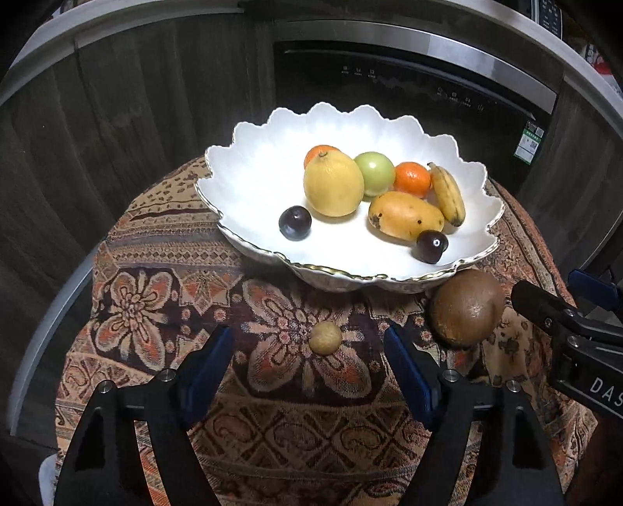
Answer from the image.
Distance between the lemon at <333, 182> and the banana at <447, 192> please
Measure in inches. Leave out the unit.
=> 4.5
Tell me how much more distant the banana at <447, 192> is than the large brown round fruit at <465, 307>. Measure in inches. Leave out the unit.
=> 2.5
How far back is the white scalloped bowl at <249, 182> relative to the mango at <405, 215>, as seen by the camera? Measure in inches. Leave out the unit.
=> 1.8
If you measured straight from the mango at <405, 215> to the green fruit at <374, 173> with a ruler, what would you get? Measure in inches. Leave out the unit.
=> 2.3
